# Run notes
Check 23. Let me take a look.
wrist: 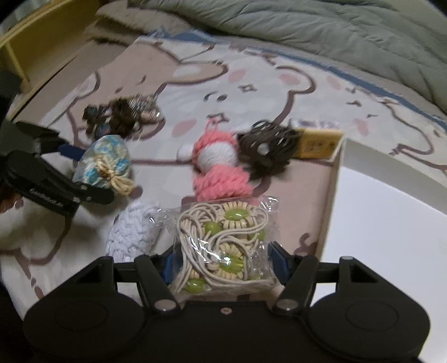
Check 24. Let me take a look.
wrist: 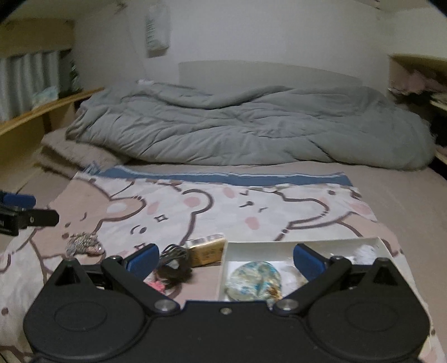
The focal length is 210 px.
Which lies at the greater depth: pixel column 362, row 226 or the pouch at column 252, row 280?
Pixel column 362, row 226.

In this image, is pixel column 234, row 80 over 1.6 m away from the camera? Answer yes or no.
No.

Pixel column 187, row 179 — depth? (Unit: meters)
About 0.634 m.

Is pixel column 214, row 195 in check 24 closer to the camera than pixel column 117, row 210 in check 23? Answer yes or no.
No.

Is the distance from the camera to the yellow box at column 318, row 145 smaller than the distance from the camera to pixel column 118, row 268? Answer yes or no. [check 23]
No.

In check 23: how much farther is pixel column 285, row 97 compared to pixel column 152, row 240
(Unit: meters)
About 0.135 m.

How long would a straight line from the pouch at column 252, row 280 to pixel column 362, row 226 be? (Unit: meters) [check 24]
About 0.309 m.

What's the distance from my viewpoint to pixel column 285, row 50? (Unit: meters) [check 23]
About 0.474 m.

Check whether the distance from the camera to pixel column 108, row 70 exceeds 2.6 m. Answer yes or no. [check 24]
No.

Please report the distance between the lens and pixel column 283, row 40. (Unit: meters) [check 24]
About 0.946 m.

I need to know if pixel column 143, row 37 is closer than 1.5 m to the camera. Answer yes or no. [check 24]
Yes.

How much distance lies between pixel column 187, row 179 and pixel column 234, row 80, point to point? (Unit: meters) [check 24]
About 0.798 m.

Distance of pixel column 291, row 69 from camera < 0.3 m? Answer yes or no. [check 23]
No.

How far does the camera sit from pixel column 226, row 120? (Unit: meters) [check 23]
About 0.308 m.

